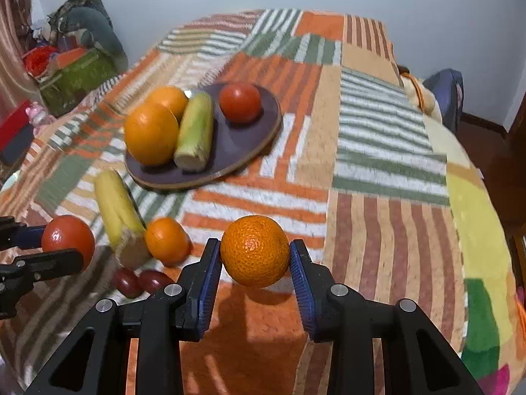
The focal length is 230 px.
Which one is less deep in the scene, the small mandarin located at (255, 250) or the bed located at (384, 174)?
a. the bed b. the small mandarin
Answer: b
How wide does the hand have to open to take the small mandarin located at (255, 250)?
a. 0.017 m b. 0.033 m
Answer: b
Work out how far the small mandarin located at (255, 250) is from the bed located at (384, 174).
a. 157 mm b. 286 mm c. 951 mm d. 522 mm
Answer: a
